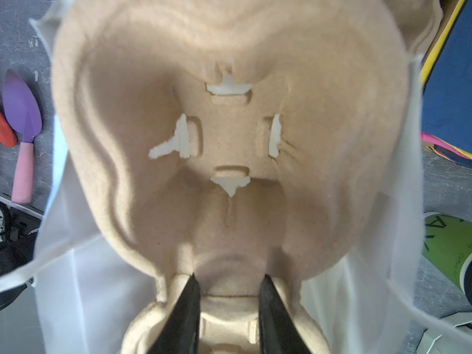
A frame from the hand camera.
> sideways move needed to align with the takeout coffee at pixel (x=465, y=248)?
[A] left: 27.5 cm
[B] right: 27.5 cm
[B] right: 27.5 cm
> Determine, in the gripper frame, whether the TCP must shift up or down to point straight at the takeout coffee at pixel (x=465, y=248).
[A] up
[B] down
[B] down
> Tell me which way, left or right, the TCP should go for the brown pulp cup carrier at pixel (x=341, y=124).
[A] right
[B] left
[A] right
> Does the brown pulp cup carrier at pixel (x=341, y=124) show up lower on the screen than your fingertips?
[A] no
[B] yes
[A] no
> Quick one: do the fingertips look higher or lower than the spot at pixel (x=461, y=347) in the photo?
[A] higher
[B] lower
[A] higher
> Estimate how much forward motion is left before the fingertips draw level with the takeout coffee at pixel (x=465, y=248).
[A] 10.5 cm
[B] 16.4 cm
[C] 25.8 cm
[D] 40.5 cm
[A] 10.5 cm
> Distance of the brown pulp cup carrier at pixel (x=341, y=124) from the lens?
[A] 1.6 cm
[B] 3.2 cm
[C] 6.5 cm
[C] 6.5 cm
